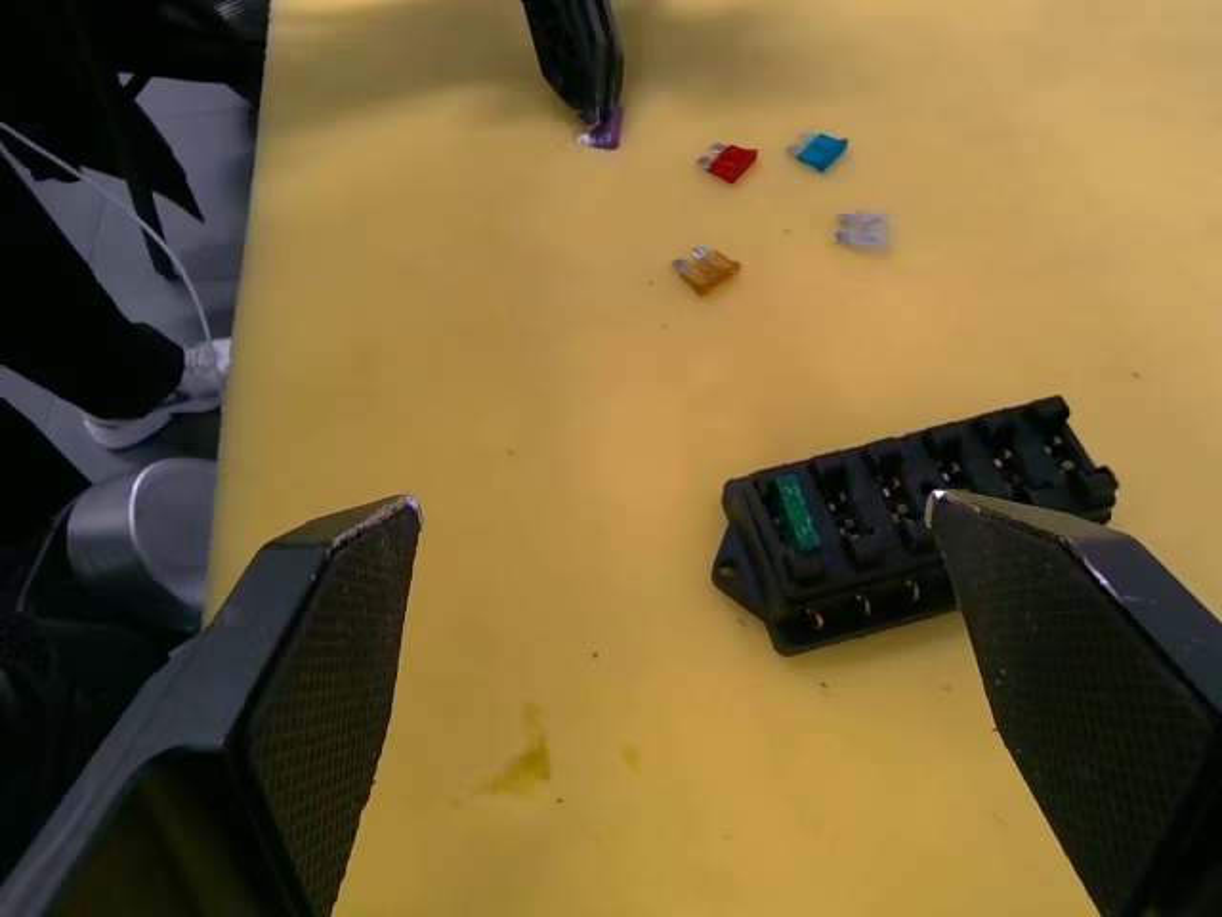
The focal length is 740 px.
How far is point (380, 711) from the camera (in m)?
0.087
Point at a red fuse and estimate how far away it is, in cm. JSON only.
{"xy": [732, 161], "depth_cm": 28.3}
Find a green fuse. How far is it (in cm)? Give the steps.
Position in the image: (795, 516)
Endpoints: (781, 476), (807, 550)
Span in the image = √((807 − 781)² + (550 − 476)²) = 78 px
True span ≈ 2.0 cm
Depth = focal length × true span / span in the image = 740 × 2.0 / 78 = 19.0 cm
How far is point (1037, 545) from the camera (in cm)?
7.9
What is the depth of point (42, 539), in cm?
34.5
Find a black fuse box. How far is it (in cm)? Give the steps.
Position in the image: (829, 554)
Endpoints: (888, 437), (937, 612)
Span in the image = √((937 − 888)² + (612 − 437)²) = 182 px
True span ≈ 4.6 cm
Depth = focal length × true span / span in the image = 740 × 4.6 / 182 = 18.7 cm
